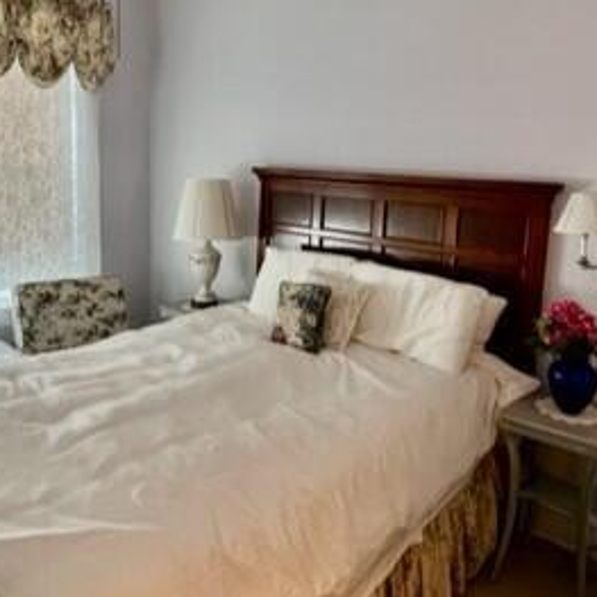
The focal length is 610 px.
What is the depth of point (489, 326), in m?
2.482
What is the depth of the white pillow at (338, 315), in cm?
262.9
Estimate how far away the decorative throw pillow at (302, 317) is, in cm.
258.6
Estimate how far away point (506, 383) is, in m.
2.393
